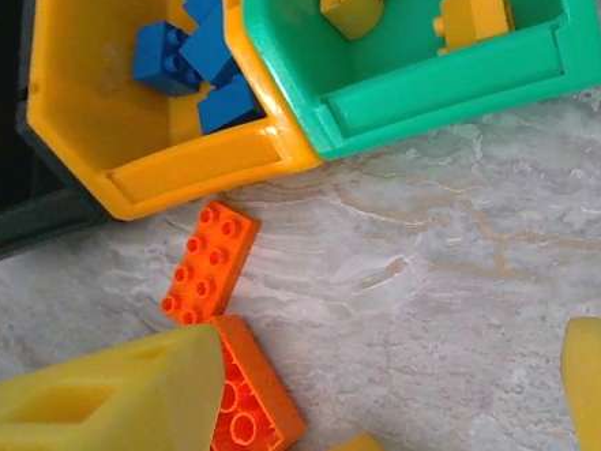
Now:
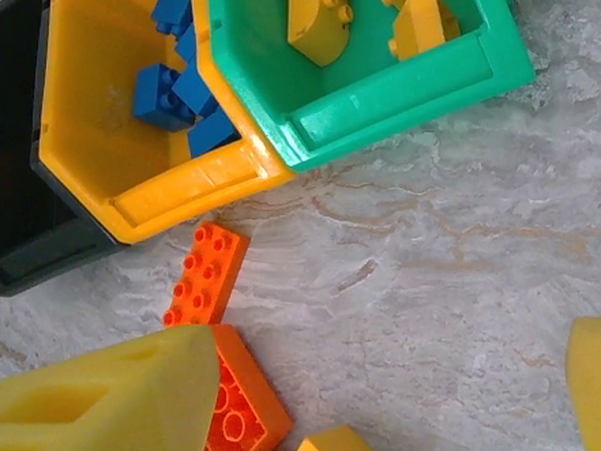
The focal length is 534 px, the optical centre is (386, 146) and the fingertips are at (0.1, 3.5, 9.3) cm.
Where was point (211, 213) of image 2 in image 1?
[219, 192]
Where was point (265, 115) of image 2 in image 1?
[298, 95]
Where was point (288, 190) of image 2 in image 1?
[308, 174]
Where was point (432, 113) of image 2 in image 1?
[488, 108]
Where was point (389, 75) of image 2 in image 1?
[444, 62]
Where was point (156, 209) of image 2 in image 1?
[159, 186]
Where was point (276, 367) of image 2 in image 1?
[288, 364]
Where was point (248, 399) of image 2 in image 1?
[260, 401]
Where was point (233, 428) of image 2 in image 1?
[243, 430]
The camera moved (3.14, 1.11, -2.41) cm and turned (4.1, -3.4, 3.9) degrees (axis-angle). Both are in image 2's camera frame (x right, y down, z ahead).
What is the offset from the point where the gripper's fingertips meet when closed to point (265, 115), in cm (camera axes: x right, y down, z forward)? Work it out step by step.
In image 1: (298, 95)
Lens distortion: small
Without the rotation = (298, 95) rotated by (-4.1, 3.4, -3.9) degrees = (329, 139)
Parallax in x = 329 - 265 = 64 px
Pixels from centre = 329 - 386 = -57 px
Depth = (focal length * move right - pixels from centre * move ahead) / parallax = (534 * 3.14 - (-57) * (-2.41)) / 64 = (1676.76 - 137.37) / 64 = 1539.39 / 64 = 24.1 cm
Right of the camera = (x - centre x) * depth / focal length = (265 - 386) * 24.1 / 534 = -5.5 cm
Down from the camera = (y - centre y) * depth / focal length = (115 - 146) * 24.1 / 534 = -1.4 cm
From the fingertips = (right, down, depth) - fingertips = (-5.5, -1.4, 24.1) - (0.1, 3.5, 9.3) = (-5.6, -4.9, 14.8) cm
Is that point where the fingertips would close? no
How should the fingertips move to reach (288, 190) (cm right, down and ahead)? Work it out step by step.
In image 1: (308, 174)
Lens distortion: small
Without the rotation = (308, 174) rotated by (-4.1, 3.4, -3.9) degrees = (343, 216)
Parallax in x = 343 - 288 = 55 px
Pixels from centre = 343 - 386 = -43 px
Depth = (focal length * move right - pixels from centre * move ahead) / parallax = (534 * 3.14 - (-43) * (-2.41)) / 55 = (1676.76 - 103.63) / 55 = 1573.13 / 55 = 28.6 cm
Right of the camera = (x - centre x) * depth / focal length = (288 - 386) * 28.6 / 534 = -5.2 cm
Down from the camera = (y - centre y) * depth / focal length = (190 - 146) * 28.6 / 534 = 2.4 cm
From the fingertips = (right, down, depth) - fingertips = (-5.2, 2.4, 28.6) - (0.1, 3.5, 9.3) = (-5.3, -1.1, 19.3) cm
Is that point where the fingertips would close? no
